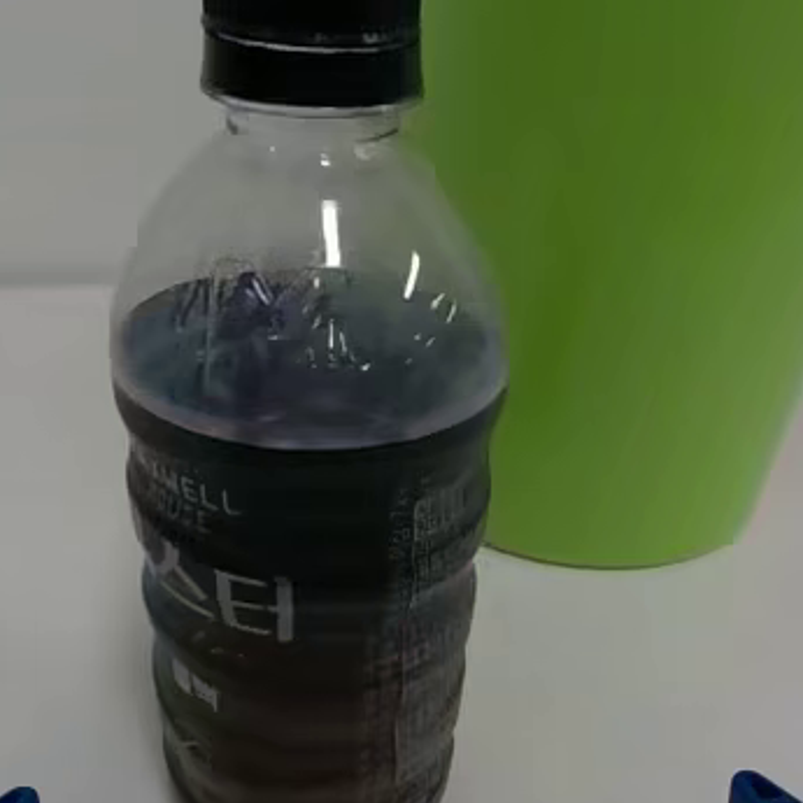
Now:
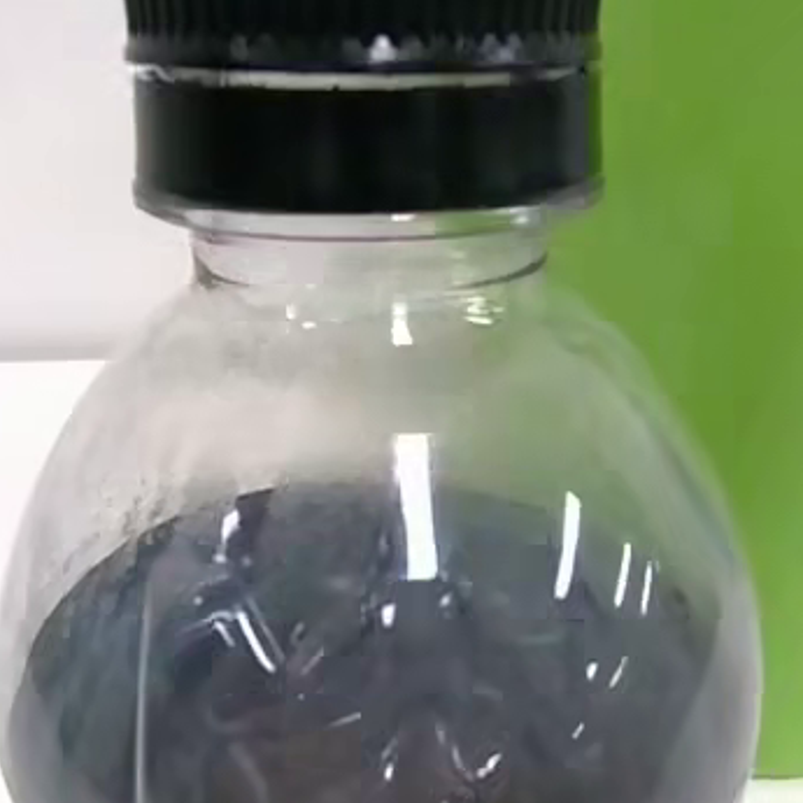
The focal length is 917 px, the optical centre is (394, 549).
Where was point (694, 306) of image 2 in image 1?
[530, 193]
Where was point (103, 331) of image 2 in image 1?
[68, 262]
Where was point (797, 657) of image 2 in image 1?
[622, 462]
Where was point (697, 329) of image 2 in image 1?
[533, 210]
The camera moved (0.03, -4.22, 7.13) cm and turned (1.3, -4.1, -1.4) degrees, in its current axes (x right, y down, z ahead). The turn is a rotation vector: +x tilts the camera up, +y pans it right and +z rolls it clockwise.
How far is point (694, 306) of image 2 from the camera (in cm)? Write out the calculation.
Same point in image 1: (530, 193)
Lens distortion: small
With the camera's turn undone = (530, 193) rotated by (-1.3, 4.1, 1.4) degrees = (605, 216)
Disparity in y = 216 - 306 = -90 px
Pixels from centre = 216 - 549 = -333 px
Depth = (focal length × move down - pixels from centre × move ahead) / disparity = (917 × (-4.22) - (-333) × 7.13) / (-90) = (-3869.74 - (-2374.29)) / (-90) = -1495.45 / (-90) = 16.6 cm
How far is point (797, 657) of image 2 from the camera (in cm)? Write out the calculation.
Same point in image 1: (622, 462)
Lens distortion: small
With the camera's turn undone = (622, 462) rotated by (-1.3, 4.1, 1.4) degrees = (694, 488)
Disparity in y = 488 - 657 = -169 px
Pixels from centre = 488 - 549 = -61 px
Depth = (focal length × move down - pixels from centre × move ahead) / disparity = (917 × (-4.22) - (-61) × 7.13) / (-169) = (-3869.74 - (-434.93)) / (-169) = -3434.81 / (-169) = 20.3 cm
